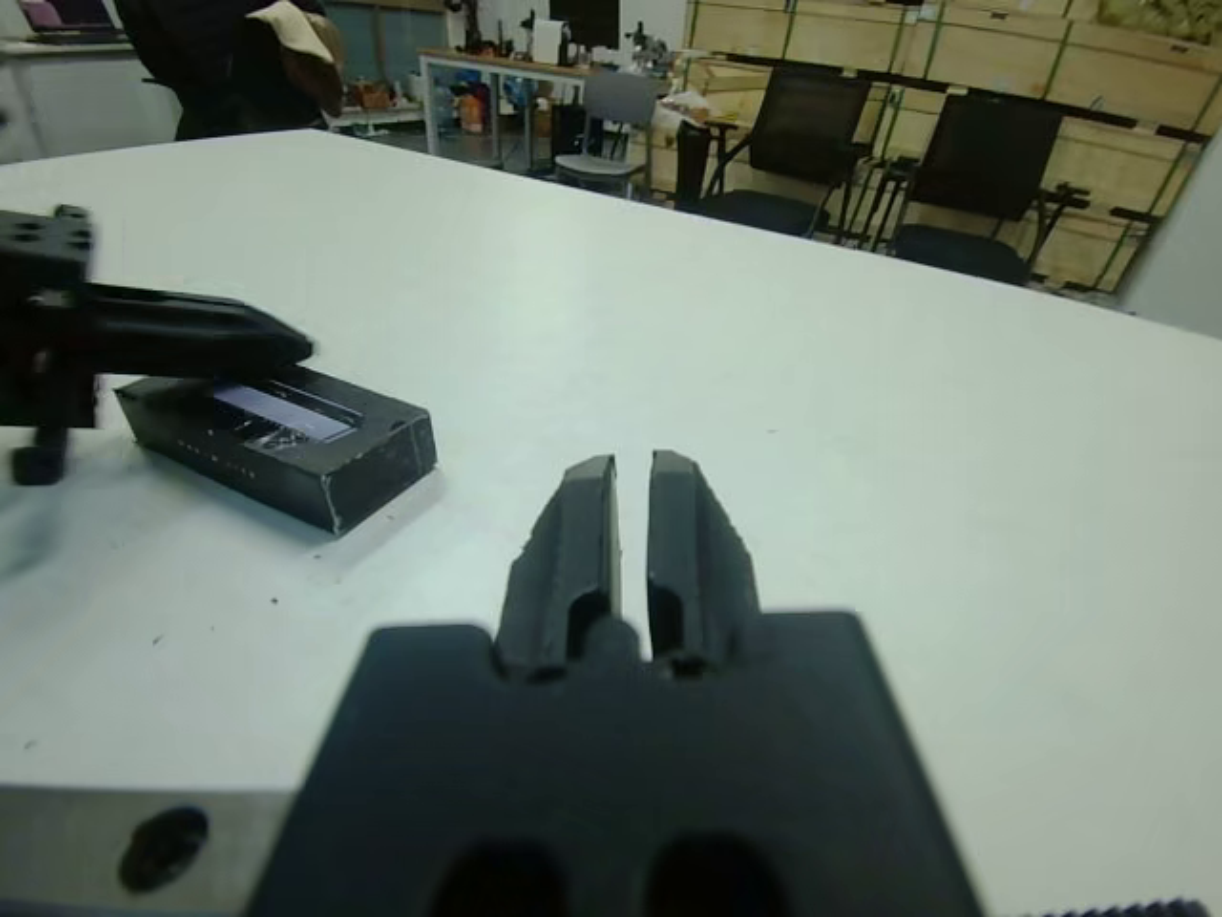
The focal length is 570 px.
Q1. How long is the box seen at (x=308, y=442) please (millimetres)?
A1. 118 millimetres

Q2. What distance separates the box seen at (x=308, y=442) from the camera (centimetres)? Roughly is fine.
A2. 20 centimetres

